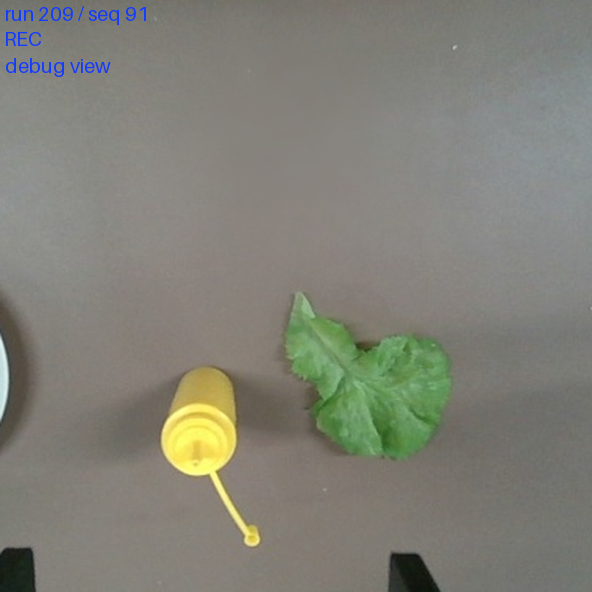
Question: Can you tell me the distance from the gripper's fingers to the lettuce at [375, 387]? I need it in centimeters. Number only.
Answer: 37.2

